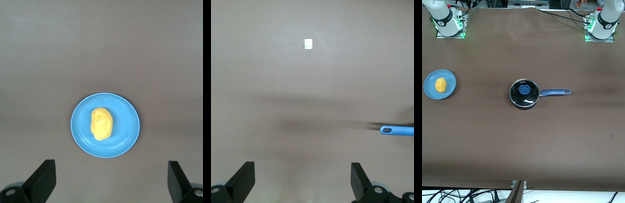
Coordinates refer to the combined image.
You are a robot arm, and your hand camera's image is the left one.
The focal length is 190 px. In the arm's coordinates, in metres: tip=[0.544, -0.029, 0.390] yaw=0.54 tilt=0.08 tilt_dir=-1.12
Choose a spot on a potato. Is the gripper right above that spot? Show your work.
Potato: at (101, 123)
Where the gripper would land: (121, 90)
Gap right in the picture ≈ -0.055 m
Gap up in the picture ≈ -0.082 m
Picture right, in the arm's axes = (cos(yaw), sin(yaw)) = (cos(0.54), sin(0.54)) = (0.858, 0.514)
Picture up, in the arm's axes = (-sin(yaw), cos(yaw)) = (-0.514, 0.858)
Move = gap right · picture right + gap up · picture up = -0.055 · (0.858, 0.514) + (-0.082) · (-0.514, 0.858) = (-0.005, -0.099) m
New position = tip + move = (0.544, -0.029) + (-0.005, -0.099) = (0.539, -0.128) m
Distance to move = √((-0.005)² + (-0.099)²) = 0.099 m
Lined up (within 0.02 m)? 0.099 ≥ 0.02, so no
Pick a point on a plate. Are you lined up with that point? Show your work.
Plate: at (125, 139)
Where the gripper would land: (121, 90)
Gap right in the picture ≈ 0.008 m
Gap up in the picture ≈ -0.147 m
Picture right, in the arm's axes = (cos(yaw), sin(yaw)) = (cos(0.54), sin(0.54)) = (0.858, 0.514)
Picture up, in the arm's axes = (-sin(yaw), cos(yaw)) = (-0.514, 0.858)
Move = gap right · picture right + gap up · picture up = 0.008 · (0.858, 0.514) + (-0.147) · (-0.514, 0.858) = (0.082, -0.122) m
New position = tip + move = (0.544, -0.029) + (0.082, -0.122) = (0.626, -0.151) m
Distance to move = √(0.082² + (-0.122)²) = 0.147 m
Lined up (within 0.02 m)? 0.147 ≥ 0.02, so no
